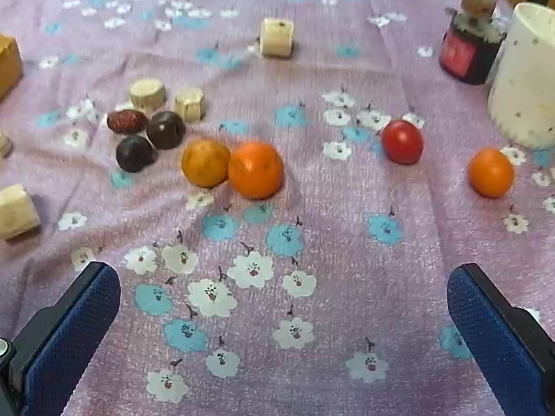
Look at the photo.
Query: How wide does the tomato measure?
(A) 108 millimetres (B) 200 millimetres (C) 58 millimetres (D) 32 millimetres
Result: (D)
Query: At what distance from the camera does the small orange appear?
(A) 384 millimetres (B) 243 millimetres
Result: (B)
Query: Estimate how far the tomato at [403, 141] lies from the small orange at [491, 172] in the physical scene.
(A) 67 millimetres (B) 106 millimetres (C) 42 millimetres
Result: (A)
